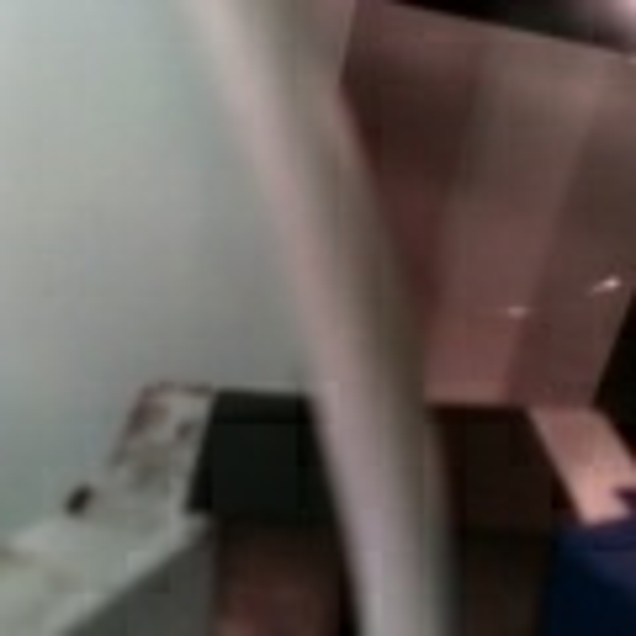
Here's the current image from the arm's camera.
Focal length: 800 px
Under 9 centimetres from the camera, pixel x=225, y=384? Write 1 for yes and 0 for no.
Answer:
0
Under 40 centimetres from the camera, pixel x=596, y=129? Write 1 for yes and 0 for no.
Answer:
1
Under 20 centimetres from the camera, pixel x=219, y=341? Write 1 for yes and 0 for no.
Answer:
1
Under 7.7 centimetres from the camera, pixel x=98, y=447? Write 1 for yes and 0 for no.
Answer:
0
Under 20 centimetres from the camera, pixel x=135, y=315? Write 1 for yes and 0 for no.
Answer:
1
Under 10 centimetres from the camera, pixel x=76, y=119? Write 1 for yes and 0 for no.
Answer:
0
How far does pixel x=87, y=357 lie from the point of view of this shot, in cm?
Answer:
17 centimetres
